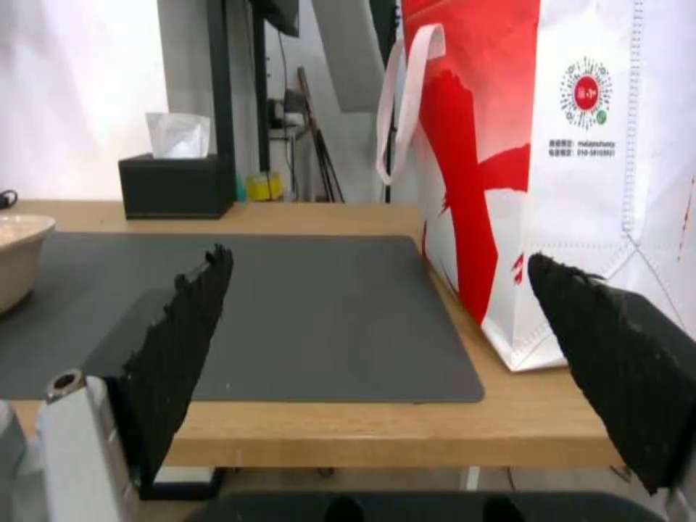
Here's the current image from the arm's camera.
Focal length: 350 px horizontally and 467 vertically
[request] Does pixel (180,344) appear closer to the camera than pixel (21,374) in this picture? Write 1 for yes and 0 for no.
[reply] 1
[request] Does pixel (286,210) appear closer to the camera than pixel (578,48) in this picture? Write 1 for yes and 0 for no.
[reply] 0
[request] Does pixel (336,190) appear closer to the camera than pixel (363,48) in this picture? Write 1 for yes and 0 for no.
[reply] 0
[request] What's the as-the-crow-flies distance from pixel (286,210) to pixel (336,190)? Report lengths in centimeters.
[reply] approx. 233.5 cm
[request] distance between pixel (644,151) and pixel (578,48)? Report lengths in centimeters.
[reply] approx. 8.9 cm
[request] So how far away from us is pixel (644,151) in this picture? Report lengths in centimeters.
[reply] approx. 30.2 cm
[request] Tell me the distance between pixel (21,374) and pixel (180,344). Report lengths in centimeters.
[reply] approx. 36.6 cm
